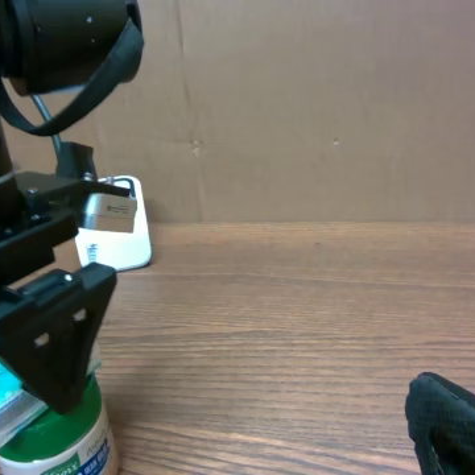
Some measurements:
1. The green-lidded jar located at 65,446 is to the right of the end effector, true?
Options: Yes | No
No
